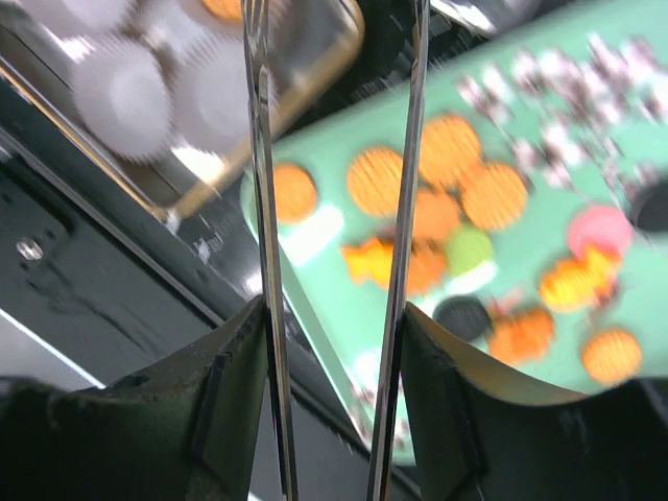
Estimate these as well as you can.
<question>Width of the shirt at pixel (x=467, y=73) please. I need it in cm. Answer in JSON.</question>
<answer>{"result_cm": null}</answer>
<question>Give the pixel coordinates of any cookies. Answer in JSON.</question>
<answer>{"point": [459, 146]}</answer>
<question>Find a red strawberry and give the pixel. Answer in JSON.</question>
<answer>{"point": null}</answer>
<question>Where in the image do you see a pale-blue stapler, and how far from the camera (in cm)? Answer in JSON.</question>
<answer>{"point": null, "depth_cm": null}</answer>
